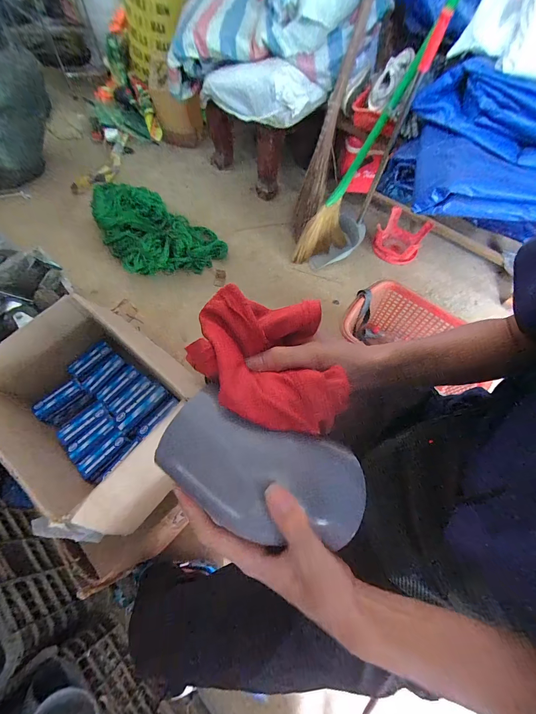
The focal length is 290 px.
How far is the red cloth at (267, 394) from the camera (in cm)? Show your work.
Opposite edges: (192, 367), (341, 368)
Physical span ≈ 12.2 cm
Span in the image = √((341 - 192)² + (368 - 367)²) = 149 px
Depth = focal length · physical span / span in the image = 290 · 12.2 / 149 = 23.7 cm
